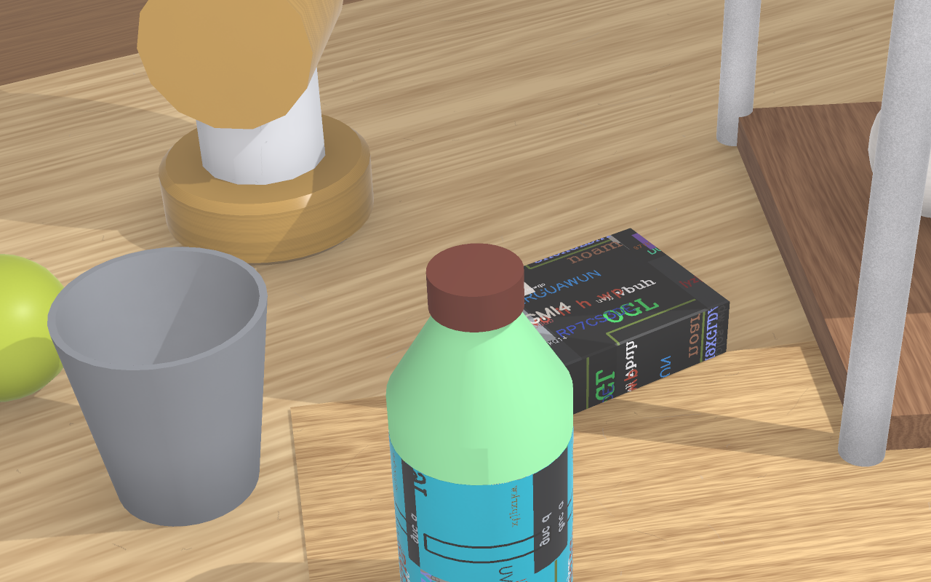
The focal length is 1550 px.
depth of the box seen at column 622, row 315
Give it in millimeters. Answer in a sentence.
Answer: Along the camera's viewing axis, the box seen at column 622, row 315 is 662 mm out.
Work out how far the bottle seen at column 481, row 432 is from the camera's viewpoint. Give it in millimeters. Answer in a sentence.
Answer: Measured from the camera, the bottle seen at column 481, row 432 is 474 mm away.
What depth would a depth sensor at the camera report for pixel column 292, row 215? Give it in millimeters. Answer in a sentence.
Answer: The range from the camera to pixel column 292, row 215 is 745 mm.
